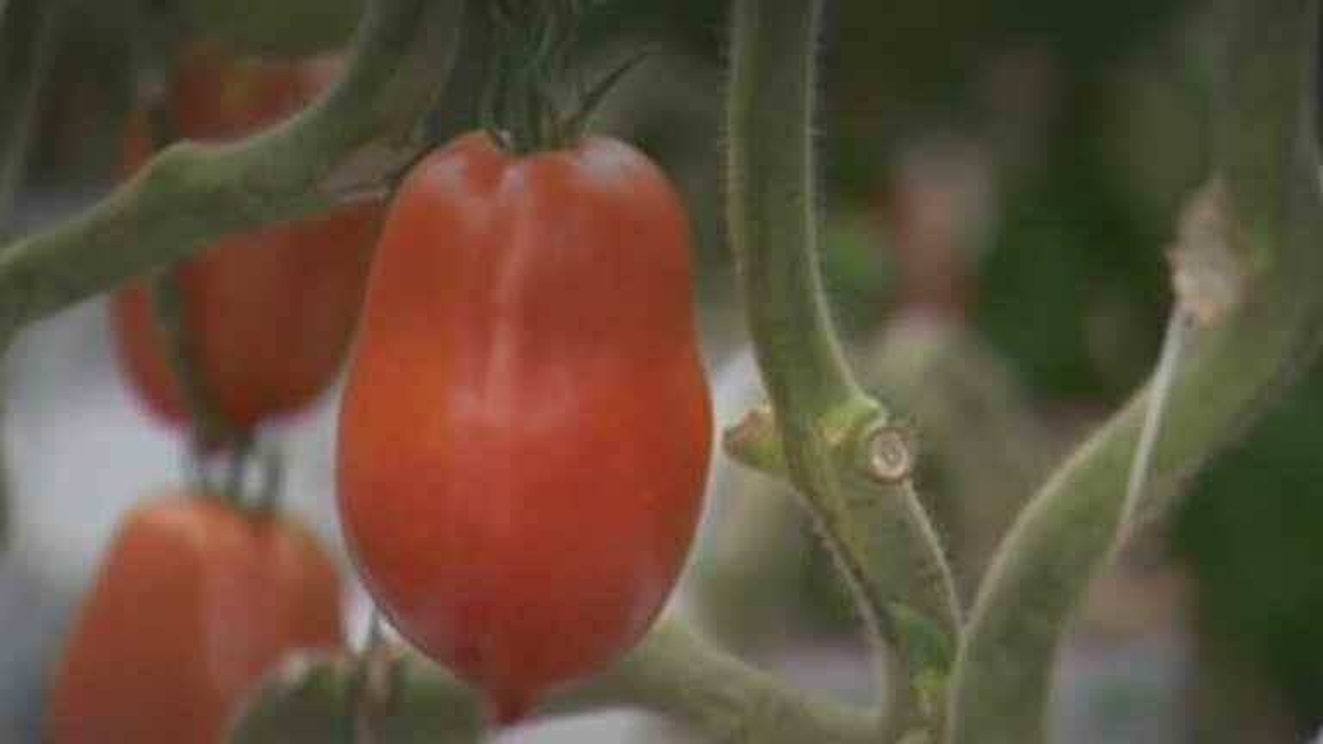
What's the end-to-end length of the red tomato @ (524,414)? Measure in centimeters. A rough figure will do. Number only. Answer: 9
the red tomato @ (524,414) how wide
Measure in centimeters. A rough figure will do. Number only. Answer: 6
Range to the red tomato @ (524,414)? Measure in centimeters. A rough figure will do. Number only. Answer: 89
